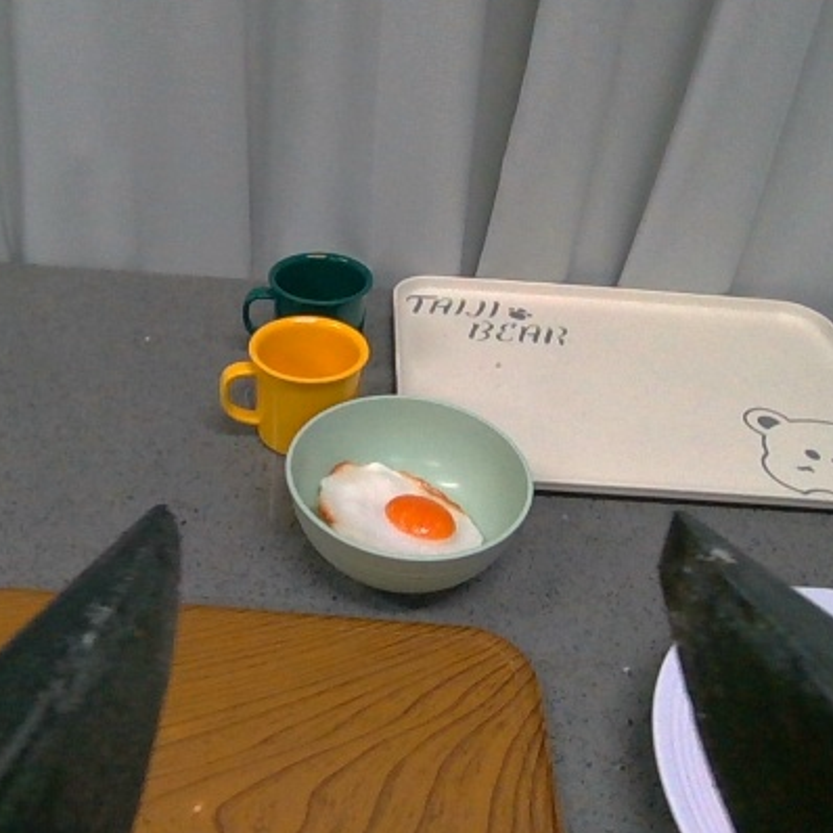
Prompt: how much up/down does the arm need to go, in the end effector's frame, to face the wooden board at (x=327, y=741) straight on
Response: 9.7 inches down in the tool frame.

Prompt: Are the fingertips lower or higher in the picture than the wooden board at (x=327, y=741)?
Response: In the picture, the fingertips appear higher than the wooden board at (x=327, y=741).

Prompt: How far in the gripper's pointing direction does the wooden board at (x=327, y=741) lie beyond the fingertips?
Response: 6.1 inches in the pointing direction.

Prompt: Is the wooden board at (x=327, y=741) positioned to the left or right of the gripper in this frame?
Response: Left, no doubt.

